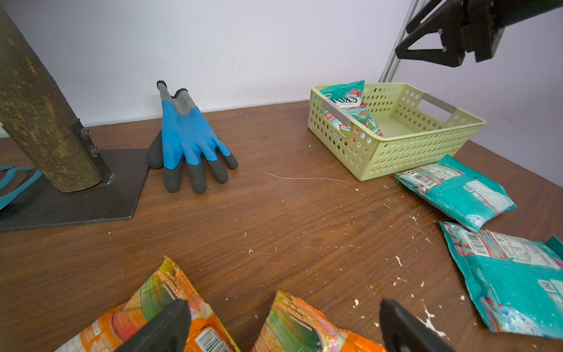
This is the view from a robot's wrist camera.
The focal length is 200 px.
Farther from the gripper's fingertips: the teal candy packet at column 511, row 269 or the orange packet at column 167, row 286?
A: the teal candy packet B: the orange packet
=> A
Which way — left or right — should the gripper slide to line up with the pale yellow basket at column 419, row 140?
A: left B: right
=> B
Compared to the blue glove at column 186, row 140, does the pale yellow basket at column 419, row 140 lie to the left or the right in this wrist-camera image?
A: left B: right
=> B
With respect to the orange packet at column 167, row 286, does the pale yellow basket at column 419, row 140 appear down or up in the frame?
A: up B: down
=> A
